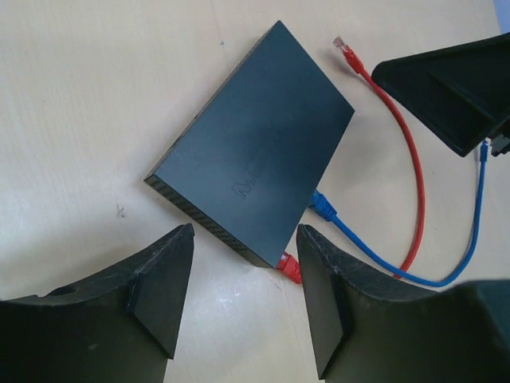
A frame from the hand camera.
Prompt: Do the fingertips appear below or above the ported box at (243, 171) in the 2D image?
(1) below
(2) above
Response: 1

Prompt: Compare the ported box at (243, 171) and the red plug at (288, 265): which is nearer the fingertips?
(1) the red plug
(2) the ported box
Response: 2

